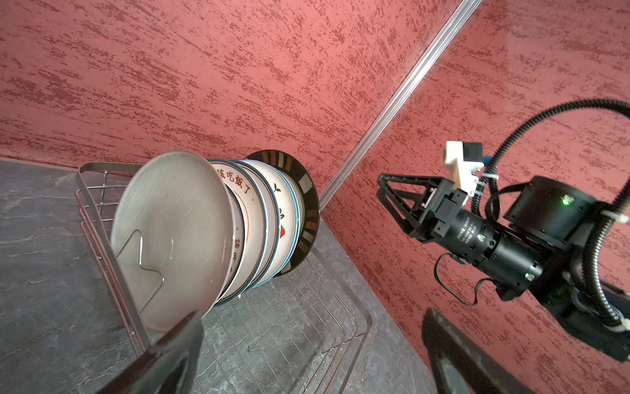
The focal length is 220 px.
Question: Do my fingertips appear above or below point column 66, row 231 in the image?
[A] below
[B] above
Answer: A

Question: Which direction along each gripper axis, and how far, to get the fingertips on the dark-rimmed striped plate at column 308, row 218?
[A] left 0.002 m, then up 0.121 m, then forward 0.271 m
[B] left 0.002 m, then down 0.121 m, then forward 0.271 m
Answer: B

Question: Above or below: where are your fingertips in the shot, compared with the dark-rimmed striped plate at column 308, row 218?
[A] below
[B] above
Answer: A

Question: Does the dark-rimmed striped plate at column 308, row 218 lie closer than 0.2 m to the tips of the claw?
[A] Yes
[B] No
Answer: B

